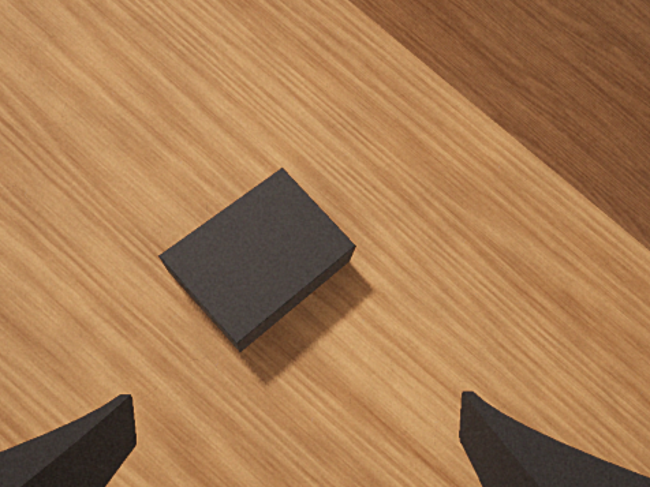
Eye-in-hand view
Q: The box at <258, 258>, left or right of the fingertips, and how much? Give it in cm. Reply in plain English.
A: With respect to the gripper tips, the lateral displacement of the box at <258, 258> is 3.0cm to the left.
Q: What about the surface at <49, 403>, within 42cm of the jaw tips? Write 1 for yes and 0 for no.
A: 1
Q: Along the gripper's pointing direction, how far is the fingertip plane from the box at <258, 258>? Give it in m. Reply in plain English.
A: To be level with the box at <258, 258>, the gripper must still advance 0.127m.
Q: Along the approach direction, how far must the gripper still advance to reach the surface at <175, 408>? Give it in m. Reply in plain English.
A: Only counting the approach direction, the surface at <175, 408> is forward of the fingertip plane by 0.109m.
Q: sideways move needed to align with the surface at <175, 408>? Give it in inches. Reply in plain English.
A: For the fingers to line up with the surface at <175, 408>, the hand should shift 3.1in to the left.
